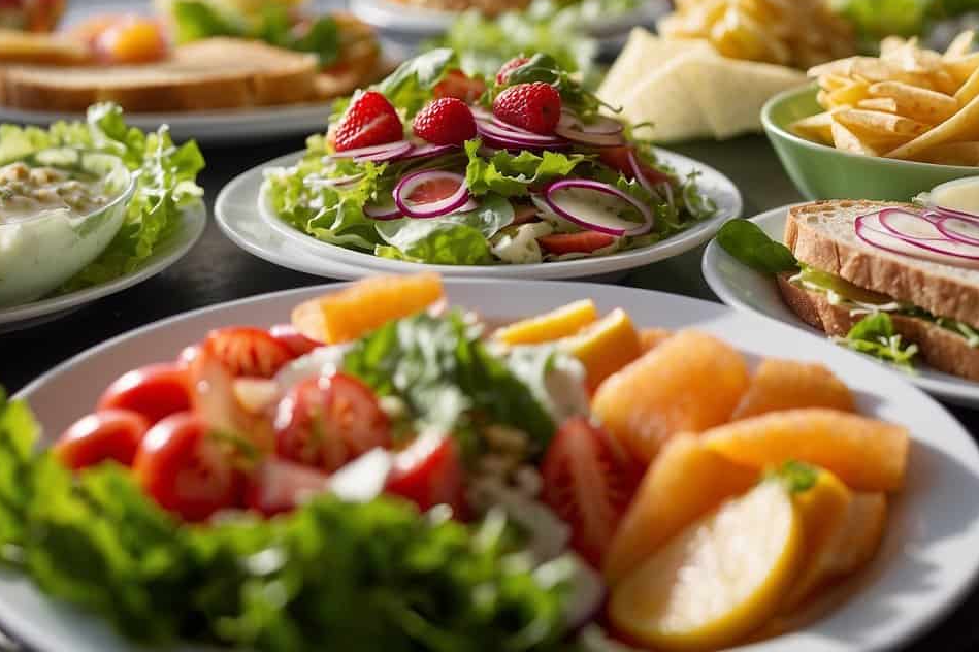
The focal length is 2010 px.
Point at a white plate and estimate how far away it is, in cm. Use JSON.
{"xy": [350, 262], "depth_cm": 83.9}
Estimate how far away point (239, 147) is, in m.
1.11
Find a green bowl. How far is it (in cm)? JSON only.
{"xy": [904, 175], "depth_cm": 89.3}
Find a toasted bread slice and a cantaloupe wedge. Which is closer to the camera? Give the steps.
Toasted bread slice: at (931, 340), depth ≈ 76.8 cm
Cantaloupe wedge: at (820, 446), depth ≈ 67.4 cm
Comparison: 67.4 < 76.8
Closer: cantaloupe wedge
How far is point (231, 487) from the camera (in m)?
0.65
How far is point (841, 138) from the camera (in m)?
0.93
